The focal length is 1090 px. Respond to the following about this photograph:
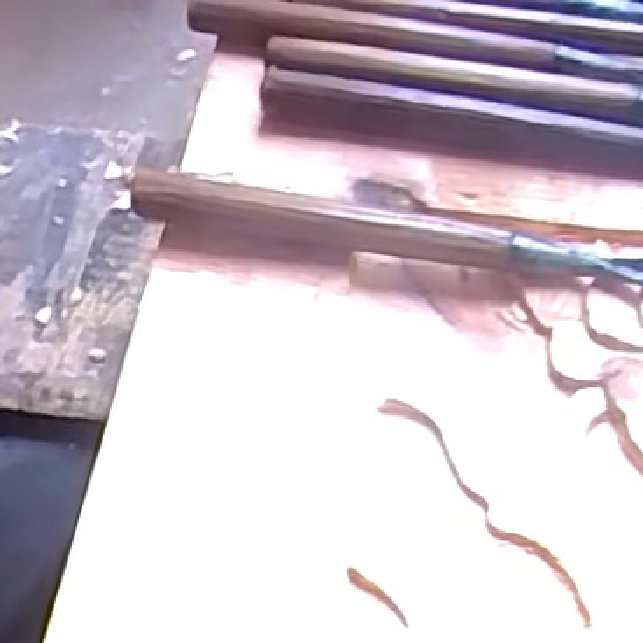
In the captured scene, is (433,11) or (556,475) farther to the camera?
(433,11)

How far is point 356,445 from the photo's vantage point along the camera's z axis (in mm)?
392

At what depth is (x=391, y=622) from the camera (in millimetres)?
356

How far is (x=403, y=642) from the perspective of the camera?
0.352 metres

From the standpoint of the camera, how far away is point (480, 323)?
1.376 ft

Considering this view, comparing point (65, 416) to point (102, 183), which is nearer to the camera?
point (65, 416)

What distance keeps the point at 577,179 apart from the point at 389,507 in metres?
0.155

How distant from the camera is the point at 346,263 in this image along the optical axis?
0.425 m

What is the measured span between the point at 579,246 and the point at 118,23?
1.060 metres

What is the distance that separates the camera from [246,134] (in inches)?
18.02

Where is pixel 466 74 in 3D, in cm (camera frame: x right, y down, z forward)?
(6.0, -10.1, 44.9)

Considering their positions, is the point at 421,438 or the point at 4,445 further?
the point at 4,445

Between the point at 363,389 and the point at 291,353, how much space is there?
3.2 cm

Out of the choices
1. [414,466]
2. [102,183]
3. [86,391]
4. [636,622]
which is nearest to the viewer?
[636,622]

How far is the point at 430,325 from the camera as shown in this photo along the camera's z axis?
1.343ft

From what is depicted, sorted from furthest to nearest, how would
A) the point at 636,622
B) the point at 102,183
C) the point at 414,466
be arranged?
the point at 102,183, the point at 414,466, the point at 636,622

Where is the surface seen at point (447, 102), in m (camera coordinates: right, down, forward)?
(0.051, -0.089, 0.444)

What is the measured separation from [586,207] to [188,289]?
0.160 m

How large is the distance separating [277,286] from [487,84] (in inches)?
4.76

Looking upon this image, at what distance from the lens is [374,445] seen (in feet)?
1.284

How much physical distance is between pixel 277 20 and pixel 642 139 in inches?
6.27

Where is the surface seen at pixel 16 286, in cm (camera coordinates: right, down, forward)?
(-13.4, -1.5, 48.1)

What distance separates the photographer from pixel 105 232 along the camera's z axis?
492 millimetres
